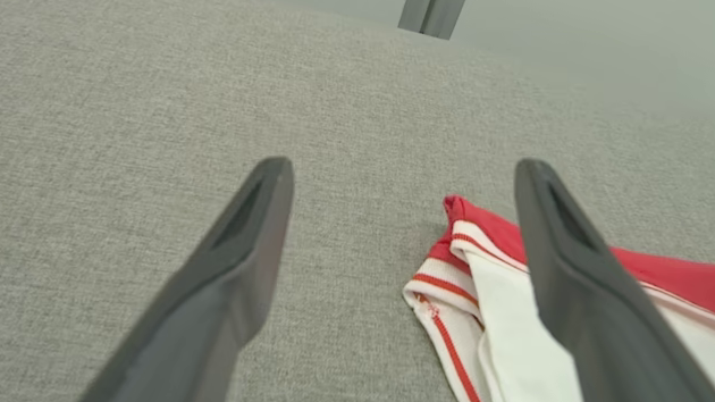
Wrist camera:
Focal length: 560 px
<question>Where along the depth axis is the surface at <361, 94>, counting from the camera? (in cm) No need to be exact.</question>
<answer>~32 cm</answer>
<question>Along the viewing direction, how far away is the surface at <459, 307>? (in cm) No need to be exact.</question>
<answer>~22 cm</answer>
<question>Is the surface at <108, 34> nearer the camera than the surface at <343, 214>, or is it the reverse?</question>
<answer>the surface at <343, 214></answer>
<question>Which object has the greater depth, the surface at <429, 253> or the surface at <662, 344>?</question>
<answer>the surface at <429, 253></answer>
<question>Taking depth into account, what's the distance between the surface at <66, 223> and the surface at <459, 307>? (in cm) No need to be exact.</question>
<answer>~15 cm</answer>
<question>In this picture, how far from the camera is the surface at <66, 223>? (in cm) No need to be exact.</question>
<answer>~21 cm</answer>
